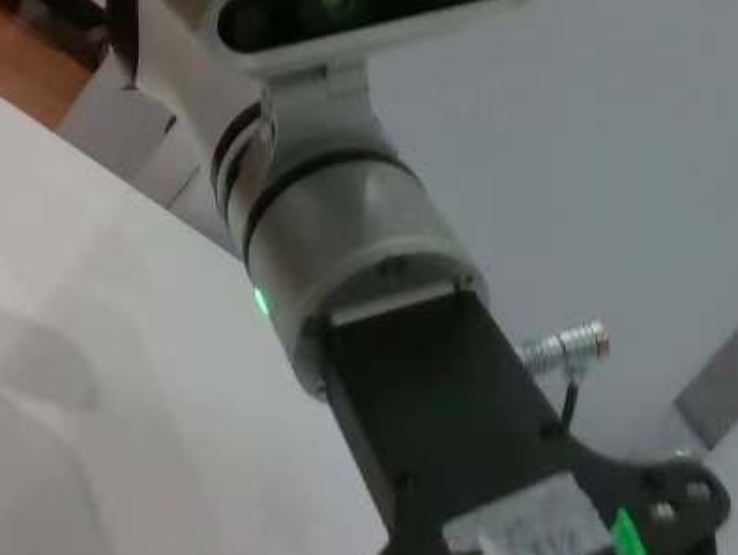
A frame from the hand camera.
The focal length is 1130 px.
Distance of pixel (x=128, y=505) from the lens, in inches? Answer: about 15.5 inches
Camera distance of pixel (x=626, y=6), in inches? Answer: about 28.0 inches
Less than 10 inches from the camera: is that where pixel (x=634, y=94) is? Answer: no
